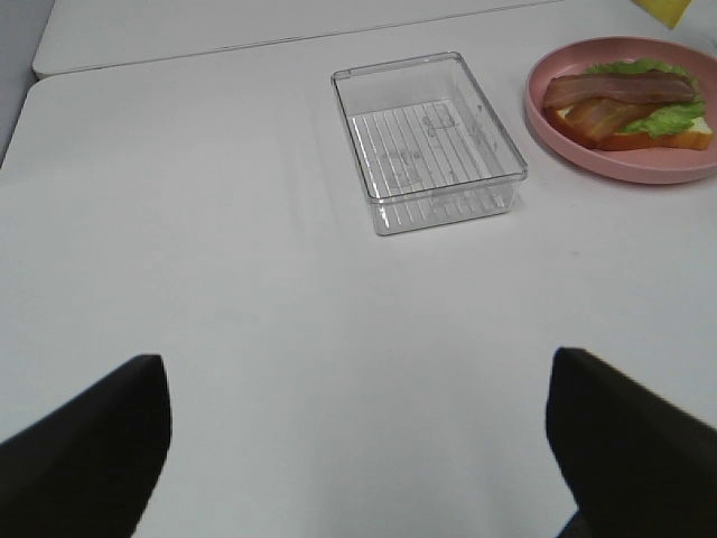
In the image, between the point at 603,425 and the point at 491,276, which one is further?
the point at 491,276

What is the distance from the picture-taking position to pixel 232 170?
53.6cm

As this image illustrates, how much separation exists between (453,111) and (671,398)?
337 mm

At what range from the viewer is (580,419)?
106mm

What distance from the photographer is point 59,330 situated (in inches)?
16.79

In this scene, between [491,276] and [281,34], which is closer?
[491,276]

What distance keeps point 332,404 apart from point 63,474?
12.08 inches

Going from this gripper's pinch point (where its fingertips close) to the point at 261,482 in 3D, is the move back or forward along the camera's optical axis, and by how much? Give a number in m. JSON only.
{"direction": "forward", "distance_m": 0.225}

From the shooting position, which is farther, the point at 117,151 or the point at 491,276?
the point at 117,151

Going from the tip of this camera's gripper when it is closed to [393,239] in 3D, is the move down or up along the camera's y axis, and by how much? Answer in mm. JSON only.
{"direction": "up", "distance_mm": 36}

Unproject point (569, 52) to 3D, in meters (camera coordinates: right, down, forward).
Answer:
(0.228, -0.205, 0.596)

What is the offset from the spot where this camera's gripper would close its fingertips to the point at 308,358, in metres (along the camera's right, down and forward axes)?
(-0.034, 0.050, 0.279)

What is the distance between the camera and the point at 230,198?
511mm

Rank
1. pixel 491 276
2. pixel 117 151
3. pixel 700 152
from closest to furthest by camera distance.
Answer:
pixel 491 276
pixel 700 152
pixel 117 151

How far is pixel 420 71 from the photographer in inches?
22.26

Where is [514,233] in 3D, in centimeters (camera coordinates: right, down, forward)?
(13.4, -0.9, 46.8)

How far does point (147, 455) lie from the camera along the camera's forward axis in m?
0.108

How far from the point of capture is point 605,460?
98mm

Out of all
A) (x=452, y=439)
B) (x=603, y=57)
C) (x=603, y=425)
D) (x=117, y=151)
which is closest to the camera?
(x=603, y=425)

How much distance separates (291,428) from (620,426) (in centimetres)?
30.1

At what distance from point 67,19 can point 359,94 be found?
1.478 feet

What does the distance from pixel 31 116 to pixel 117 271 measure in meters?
0.270

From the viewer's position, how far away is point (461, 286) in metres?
0.435

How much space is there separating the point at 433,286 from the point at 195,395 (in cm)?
19.3

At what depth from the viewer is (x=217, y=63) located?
66.2 centimetres

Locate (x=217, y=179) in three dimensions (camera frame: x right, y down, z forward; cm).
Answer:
(-13.2, -6.2, 52.9)

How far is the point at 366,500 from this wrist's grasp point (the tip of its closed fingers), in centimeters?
24.7
